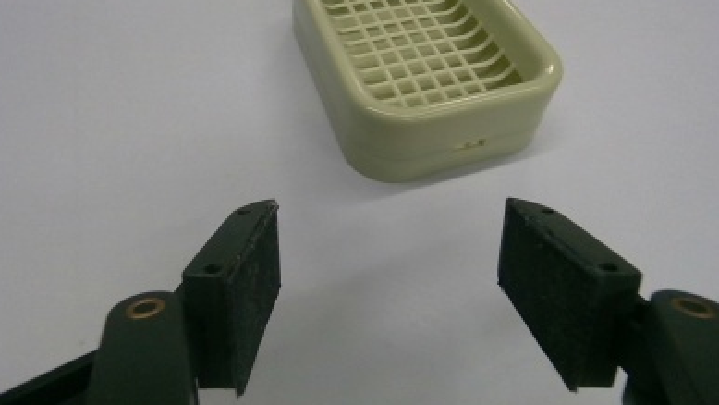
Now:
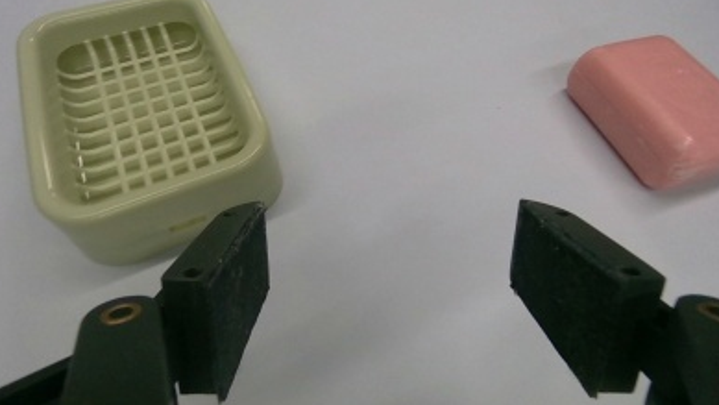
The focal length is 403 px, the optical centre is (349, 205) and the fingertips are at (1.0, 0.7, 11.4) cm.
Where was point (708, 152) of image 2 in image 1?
out of view
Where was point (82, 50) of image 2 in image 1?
out of view
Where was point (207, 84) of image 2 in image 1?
[459, 22]
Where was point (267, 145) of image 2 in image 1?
[557, 75]
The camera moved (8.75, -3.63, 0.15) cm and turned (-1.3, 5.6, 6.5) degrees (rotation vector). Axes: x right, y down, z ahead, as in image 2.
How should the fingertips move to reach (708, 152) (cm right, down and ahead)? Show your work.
Match in image 1: out of view, so can't triangulate
Depth by eye: about 16.8 cm
Right of the camera: about 15.2 cm
Down from the camera: about -2.2 cm
From the fingertips = (right, down, depth) - fingertips = (15.2, -2.2, 16.8) - (1.0, 0.7, 11.4) = (14.2, -2.9, 5.4) cm
Between the fingers? no
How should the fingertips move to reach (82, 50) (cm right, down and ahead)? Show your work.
Match in image 1: out of view, so can't triangulate
Depth by eye: about 19.2 cm
Right of the camera: about -12.9 cm
Down from the camera: about -7.5 cm
From the fingertips = (right, down, depth) - fingertips = (-12.9, -7.5, 19.2) - (1.0, 0.7, 11.4) = (-13.9, -8.2, 7.8) cm
Between the fingers? no
